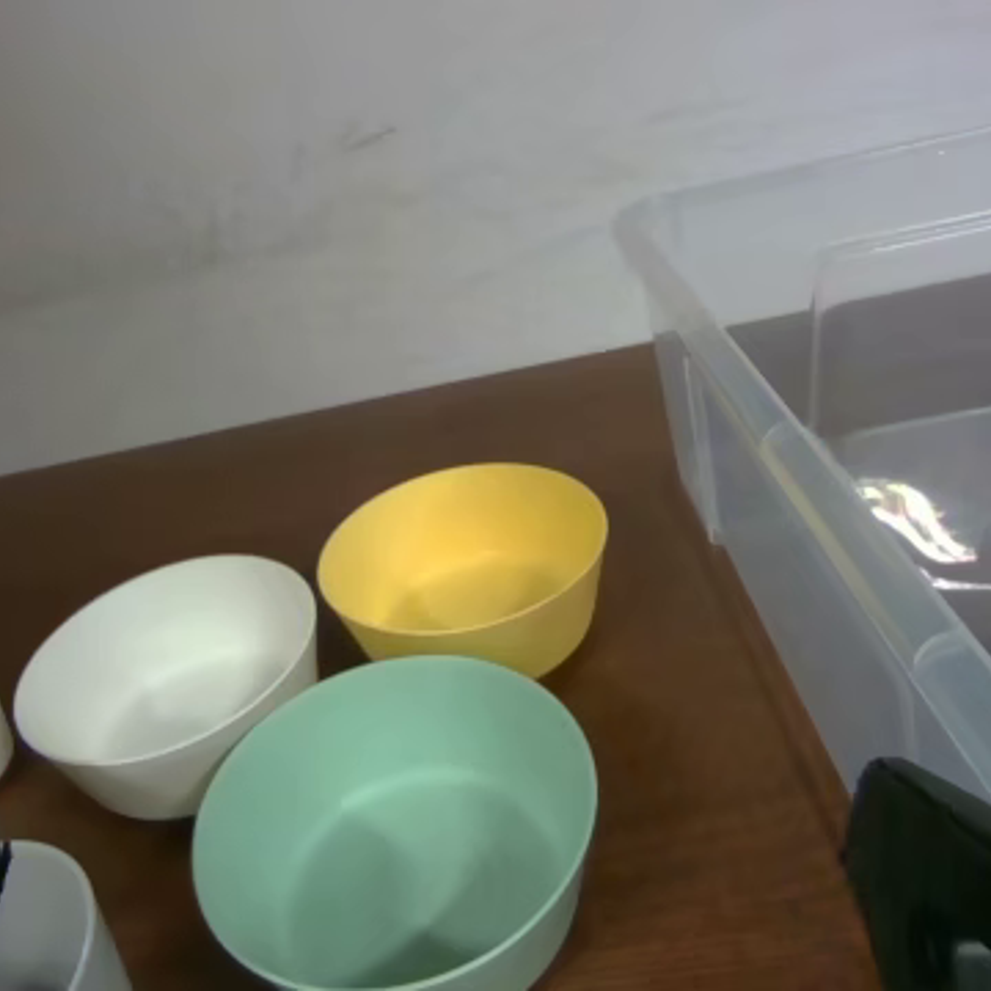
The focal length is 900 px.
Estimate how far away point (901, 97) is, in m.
0.54
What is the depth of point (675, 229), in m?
0.41
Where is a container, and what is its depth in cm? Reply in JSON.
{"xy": [984, 317], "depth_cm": 43.4}
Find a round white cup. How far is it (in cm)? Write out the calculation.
Position in the image: (169, 664)
Opposite edges: (74, 777), (271, 561)
Size in the image = √((271 - 74)² + (777 - 561)²) = 292 px
True size ≈ 11.6 cm
Distance from the camera = focal length · true size / size in the image = 900 · 11.6 / 292 = 35.8 cm
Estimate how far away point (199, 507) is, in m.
0.55
